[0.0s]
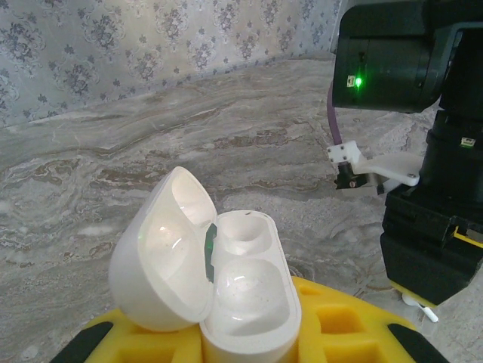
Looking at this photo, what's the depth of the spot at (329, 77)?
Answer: I'd estimate 25.0 inches.
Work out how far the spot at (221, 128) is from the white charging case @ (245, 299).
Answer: About 15.9 inches, straight-line.
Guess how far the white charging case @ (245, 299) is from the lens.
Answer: 2.7 inches.
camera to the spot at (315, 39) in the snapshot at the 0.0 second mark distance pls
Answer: Its depth is about 30.0 inches.
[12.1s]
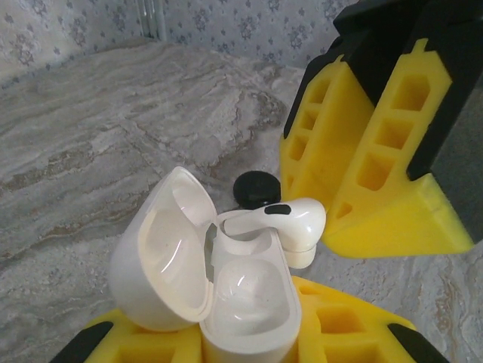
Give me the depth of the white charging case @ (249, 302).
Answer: Close to 2.5 inches.
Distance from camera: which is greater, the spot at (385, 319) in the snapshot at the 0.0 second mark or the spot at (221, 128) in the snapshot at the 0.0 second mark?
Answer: The spot at (221, 128) in the snapshot at the 0.0 second mark is the farther one.
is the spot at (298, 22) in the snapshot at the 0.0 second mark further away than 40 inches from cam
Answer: No.
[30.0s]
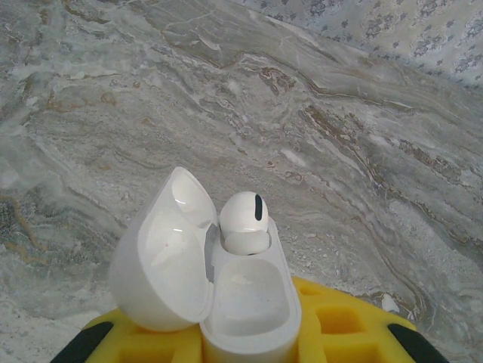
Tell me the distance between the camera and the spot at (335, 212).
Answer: The camera is 12.7 inches from the spot at (335, 212).
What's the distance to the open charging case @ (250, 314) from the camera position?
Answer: That's 2.5 inches.
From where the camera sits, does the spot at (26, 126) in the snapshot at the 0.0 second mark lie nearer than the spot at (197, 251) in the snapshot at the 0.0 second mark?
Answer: No.
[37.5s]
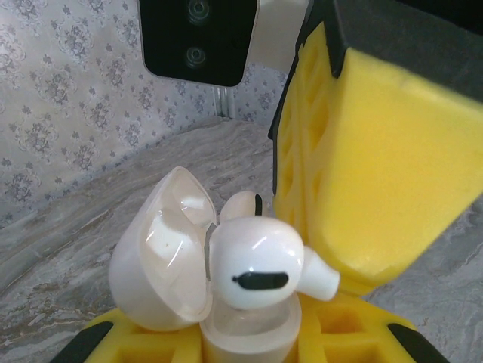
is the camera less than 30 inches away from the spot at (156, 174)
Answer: Yes.
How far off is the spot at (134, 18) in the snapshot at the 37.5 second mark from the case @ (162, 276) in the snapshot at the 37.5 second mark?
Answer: Roughly 26.1 inches in a straight line.
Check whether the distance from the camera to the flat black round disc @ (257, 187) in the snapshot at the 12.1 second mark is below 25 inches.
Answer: Yes.
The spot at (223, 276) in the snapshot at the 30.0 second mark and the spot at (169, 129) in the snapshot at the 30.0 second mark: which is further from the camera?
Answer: The farther one is the spot at (169, 129) in the snapshot at the 30.0 second mark.
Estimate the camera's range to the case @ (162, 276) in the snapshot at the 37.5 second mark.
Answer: Approximately 2.1 inches.
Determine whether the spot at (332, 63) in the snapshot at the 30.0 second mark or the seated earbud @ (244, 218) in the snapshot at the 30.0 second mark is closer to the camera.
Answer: The seated earbud @ (244, 218) in the snapshot at the 30.0 second mark is the nearer one.
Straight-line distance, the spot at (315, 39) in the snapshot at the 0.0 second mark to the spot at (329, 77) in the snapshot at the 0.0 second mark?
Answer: I get 7.5 inches.
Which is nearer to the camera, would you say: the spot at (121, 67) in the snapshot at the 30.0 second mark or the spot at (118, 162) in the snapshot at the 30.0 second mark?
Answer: Looks like the spot at (118, 162) in the snapshot at the 30.0 second mark.
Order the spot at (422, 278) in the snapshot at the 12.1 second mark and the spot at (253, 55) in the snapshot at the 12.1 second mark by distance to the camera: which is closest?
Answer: That's the spot at (422, 278) in the snapshot at the 12.1 second mark.
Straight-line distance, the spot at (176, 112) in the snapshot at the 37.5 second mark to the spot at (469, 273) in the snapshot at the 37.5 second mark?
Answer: About 25.6 inches apart.
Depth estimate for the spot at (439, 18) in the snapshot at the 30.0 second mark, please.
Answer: Approximately 19.3 inches.
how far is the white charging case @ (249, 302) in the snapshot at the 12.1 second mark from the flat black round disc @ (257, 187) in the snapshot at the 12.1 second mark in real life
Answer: They're about 9.1 inches apart.
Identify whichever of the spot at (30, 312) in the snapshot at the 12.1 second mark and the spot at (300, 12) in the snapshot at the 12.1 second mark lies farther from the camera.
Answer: The spot at (300, 12) in the snapshot at the 12.1 second mark is further away.
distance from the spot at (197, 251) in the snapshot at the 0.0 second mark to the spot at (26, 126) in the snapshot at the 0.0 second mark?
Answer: ~18.2 inches
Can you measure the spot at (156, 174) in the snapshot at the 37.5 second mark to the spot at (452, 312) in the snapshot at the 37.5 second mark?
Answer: I'd say 18.7 inches.
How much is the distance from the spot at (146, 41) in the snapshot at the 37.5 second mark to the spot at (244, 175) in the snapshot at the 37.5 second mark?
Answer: I'd say 17.0 inches.
